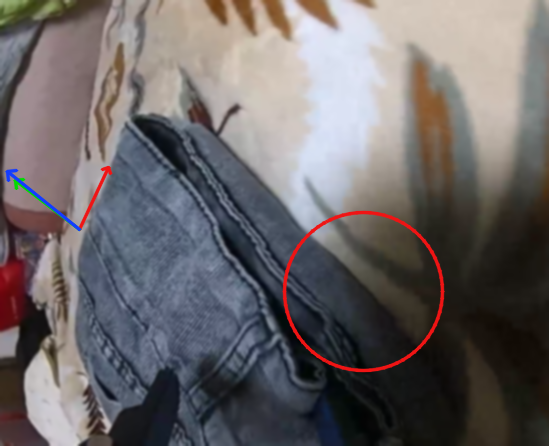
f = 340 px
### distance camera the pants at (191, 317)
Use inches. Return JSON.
{"result_in": 5.1}

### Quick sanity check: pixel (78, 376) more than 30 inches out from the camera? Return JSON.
{"result": false}

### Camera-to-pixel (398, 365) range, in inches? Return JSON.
{"result_in": 3.7}

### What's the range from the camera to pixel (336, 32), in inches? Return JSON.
{"result_in": 4.7}

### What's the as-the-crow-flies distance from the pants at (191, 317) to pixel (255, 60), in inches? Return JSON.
{"result_in": 4.7}

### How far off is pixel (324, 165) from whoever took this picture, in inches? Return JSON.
{"result_in": 4.8}

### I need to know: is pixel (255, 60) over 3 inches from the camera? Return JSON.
{"result": true}

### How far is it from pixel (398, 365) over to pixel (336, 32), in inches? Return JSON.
{"result_in": 4.8}

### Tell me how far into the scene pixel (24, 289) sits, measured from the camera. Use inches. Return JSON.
{"result_in": 28.9}

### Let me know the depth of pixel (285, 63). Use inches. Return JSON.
{"result_in": 5.4}

